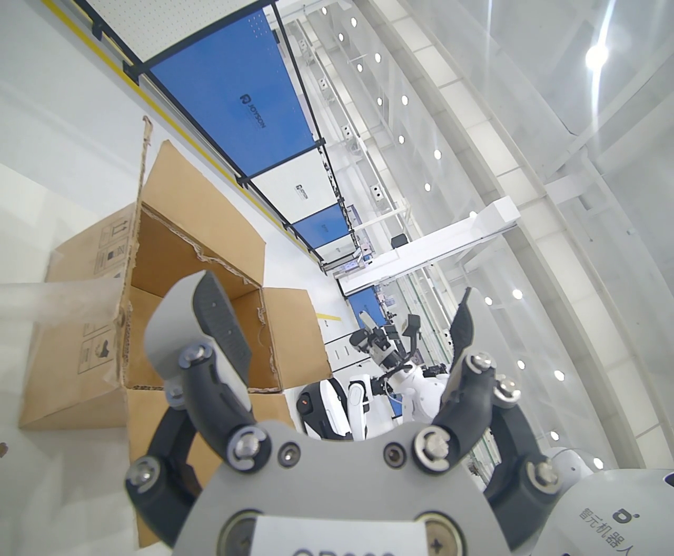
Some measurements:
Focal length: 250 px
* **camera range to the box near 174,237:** 0.4 m
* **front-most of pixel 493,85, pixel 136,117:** Pixel 136,117
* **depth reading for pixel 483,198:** 8.1 m
